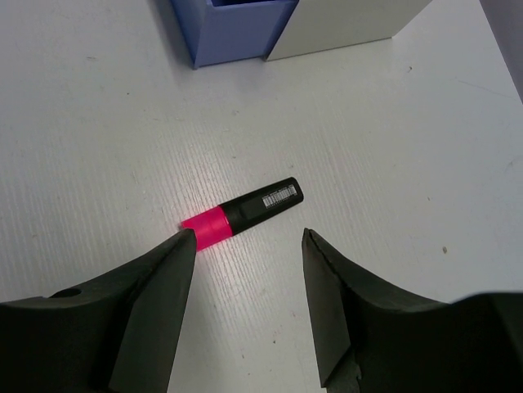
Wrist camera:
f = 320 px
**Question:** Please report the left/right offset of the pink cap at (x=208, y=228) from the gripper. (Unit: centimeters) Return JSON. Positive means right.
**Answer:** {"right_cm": -3.4}

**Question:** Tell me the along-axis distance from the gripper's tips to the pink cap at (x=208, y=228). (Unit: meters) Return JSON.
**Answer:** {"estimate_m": 0.057}

